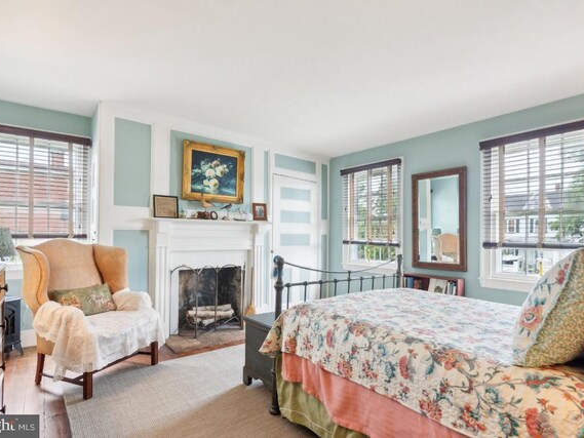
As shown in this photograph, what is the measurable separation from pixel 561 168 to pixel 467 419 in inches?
118

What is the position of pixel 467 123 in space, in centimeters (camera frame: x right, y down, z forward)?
(201, -109, 388)

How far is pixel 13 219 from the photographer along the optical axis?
352cm

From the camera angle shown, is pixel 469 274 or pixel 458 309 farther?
pixel 469 274

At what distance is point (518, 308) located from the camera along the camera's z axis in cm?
218

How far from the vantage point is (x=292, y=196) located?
5.20 meters

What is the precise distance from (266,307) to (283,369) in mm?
2721

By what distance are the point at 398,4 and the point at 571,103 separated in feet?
7.58

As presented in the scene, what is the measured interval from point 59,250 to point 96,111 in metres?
1.56

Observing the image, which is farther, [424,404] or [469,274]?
[469,274]

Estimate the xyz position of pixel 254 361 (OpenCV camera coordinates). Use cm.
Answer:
(-28, 107, 258)

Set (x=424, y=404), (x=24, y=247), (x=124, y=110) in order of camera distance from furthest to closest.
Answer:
(x=124, y=110) > (x=24, y=247) > (x=424, y=404)

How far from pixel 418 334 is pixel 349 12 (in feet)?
5.97

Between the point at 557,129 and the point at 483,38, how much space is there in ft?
5.25

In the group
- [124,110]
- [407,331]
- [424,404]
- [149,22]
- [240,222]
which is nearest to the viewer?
[424,404]

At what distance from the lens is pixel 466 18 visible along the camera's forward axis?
6.66ft

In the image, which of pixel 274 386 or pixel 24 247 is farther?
pixel 24 247

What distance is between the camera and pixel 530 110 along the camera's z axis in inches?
134

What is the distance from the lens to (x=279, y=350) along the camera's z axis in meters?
2.17

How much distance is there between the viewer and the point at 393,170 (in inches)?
185

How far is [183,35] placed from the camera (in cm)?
228

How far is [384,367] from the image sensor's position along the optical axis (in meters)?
1.54

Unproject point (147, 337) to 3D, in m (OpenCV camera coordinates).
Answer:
(-1.18, 0.97, 2.80)
